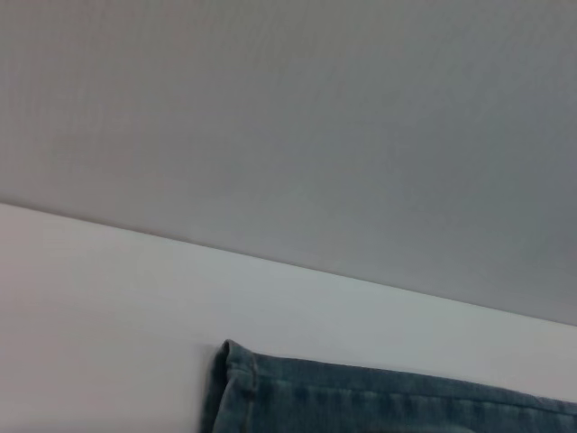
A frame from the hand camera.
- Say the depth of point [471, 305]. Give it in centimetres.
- 42.0 cm
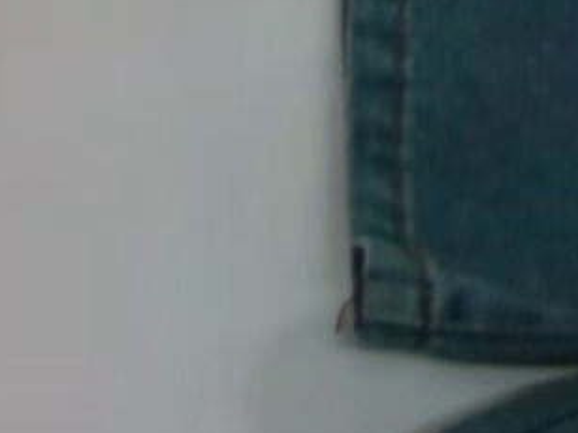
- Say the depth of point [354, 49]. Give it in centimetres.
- 31.4 cm
